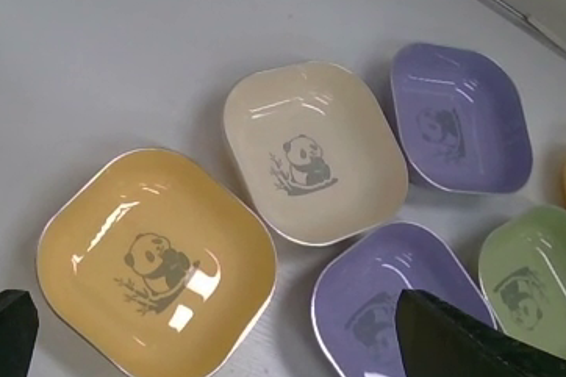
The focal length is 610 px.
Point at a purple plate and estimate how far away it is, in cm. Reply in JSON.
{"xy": [457, 105], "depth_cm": 56.8}
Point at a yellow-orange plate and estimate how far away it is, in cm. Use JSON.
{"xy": [158, 266], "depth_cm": 41.8}
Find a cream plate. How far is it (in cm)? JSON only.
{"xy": [315, 147], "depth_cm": 49.7}
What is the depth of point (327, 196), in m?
0.487
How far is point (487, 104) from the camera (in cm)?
56.8
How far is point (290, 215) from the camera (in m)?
0.471
